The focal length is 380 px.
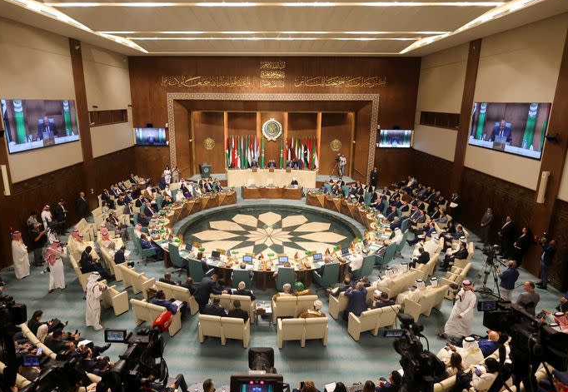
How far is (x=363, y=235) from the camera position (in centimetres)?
1328

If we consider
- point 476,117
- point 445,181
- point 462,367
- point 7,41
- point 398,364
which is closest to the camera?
point 462,367

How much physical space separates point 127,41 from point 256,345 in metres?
13.1

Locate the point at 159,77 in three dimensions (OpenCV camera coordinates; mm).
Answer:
(-6400, -6068, 19262)

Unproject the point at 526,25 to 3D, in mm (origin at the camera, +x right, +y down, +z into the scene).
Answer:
(7088, -4982, 11260)

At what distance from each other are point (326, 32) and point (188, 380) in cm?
1086

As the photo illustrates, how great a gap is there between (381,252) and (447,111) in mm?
8712

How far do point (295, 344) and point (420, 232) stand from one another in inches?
278

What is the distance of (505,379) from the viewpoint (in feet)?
9.68

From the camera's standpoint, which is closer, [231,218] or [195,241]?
[195,241]

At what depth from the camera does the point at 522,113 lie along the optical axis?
11.4m

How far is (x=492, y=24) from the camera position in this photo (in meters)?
11.3

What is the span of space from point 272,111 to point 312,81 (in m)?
2.58

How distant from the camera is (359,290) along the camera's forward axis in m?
7.83

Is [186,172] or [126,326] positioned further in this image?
[186,172]

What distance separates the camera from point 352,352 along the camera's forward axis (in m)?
7.22

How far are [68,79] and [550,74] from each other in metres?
15.5

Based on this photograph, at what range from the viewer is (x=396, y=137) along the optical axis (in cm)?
2004

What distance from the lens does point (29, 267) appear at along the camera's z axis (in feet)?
33.6

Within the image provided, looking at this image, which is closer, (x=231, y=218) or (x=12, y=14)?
(x=12, y=14)

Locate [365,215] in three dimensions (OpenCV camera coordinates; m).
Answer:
(3.04, 0.76, 14.14)

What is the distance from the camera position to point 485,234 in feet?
42.0

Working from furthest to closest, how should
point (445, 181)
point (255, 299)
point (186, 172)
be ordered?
point (186, 172), point (445, 181), point (255, 299)
